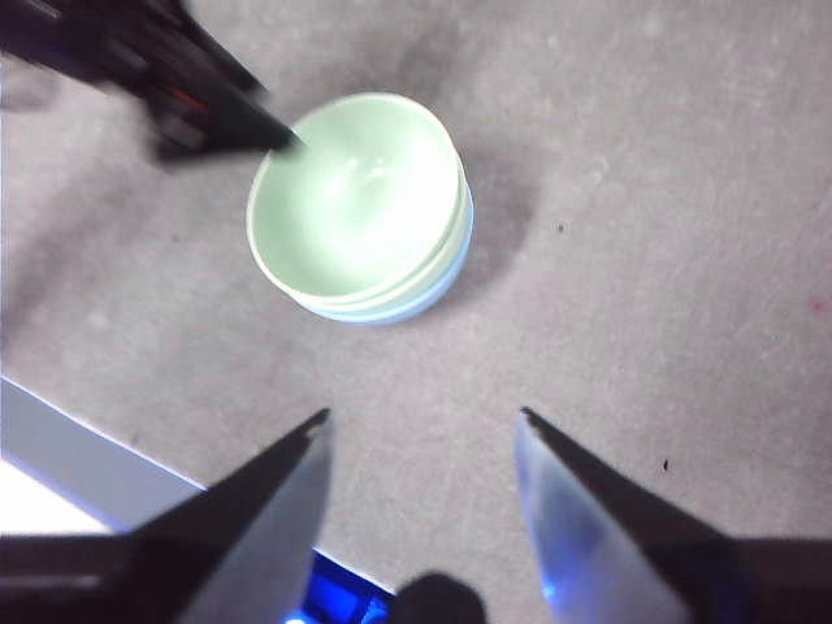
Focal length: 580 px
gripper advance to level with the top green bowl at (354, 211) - 29 cm.
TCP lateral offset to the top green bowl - 5 cm to the left.
